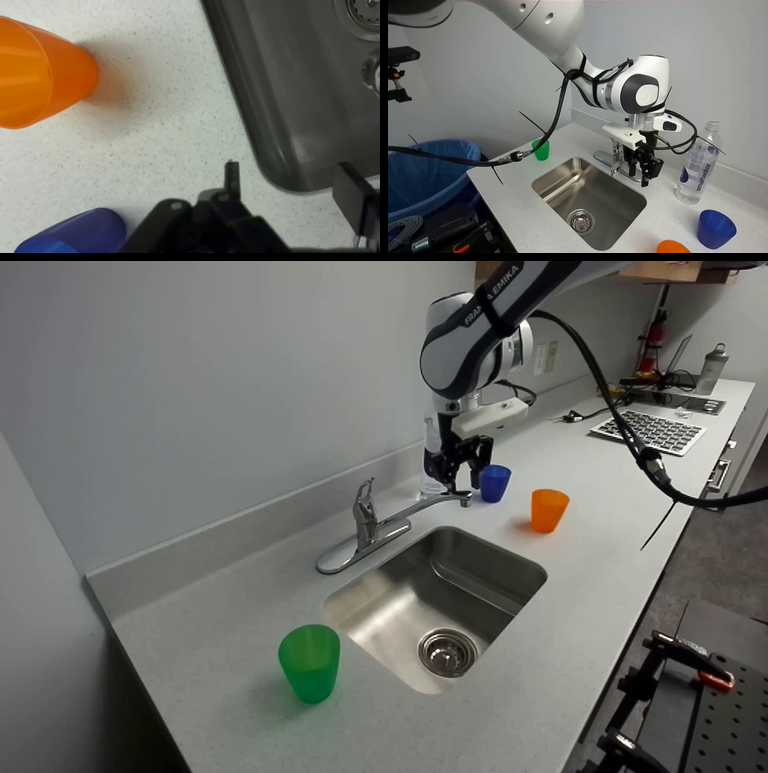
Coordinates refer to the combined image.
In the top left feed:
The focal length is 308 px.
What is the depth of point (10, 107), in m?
0.252
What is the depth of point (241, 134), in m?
0.287
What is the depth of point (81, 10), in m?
0.281
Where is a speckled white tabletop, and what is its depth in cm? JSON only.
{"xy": [168, 127], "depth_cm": 29.6}
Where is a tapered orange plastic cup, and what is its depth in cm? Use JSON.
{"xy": [38, 72], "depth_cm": 28.9}
